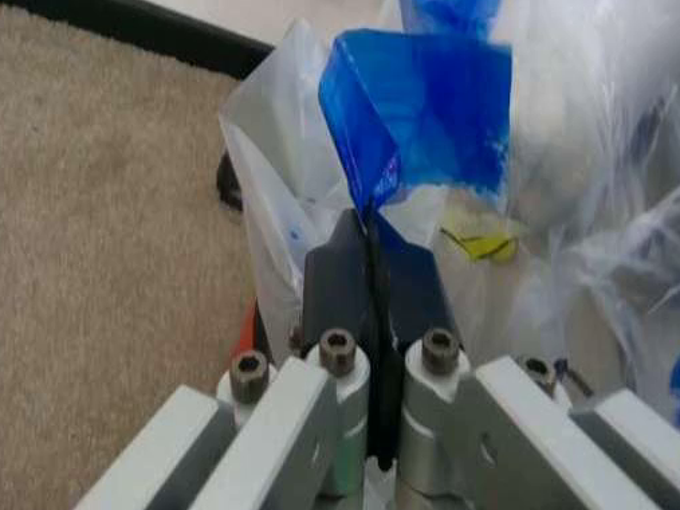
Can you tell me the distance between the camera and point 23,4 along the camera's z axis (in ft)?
1.439

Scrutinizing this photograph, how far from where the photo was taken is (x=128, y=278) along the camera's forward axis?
40.7cm

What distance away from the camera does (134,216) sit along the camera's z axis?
431 millimetres

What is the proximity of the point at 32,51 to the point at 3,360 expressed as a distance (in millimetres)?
249

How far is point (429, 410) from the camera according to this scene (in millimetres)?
87

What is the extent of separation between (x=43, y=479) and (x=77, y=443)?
1.10 inches

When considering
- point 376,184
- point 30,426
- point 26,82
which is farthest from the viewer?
point 26,82

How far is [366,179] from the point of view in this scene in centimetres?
12.9

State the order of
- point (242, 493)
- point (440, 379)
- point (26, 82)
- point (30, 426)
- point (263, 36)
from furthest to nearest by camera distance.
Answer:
point (263, 36) > point (26, 82) > point (30, 426) > point (440, 379) > point (242, 493)

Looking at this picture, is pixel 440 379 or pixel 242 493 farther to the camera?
pixel 440 379

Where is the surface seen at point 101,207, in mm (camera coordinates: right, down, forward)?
(-235, -35, 417)

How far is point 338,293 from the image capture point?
0.104 metres

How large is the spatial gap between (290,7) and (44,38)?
26.8cm

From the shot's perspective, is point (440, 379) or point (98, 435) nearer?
point (440, 379)

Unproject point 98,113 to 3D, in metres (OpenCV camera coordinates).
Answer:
(-0.257, -0.113, 0.448)

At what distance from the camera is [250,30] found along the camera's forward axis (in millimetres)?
514

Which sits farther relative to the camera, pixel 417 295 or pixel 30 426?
pixel 30 426

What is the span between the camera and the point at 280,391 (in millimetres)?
77

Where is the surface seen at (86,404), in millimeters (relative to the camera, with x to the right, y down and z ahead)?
(-211, 93, 356)

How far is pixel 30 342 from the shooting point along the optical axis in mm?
350

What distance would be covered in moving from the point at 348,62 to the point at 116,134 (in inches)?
15.77

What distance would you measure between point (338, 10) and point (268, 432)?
1.652 feet

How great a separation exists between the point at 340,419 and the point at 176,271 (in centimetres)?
38.3
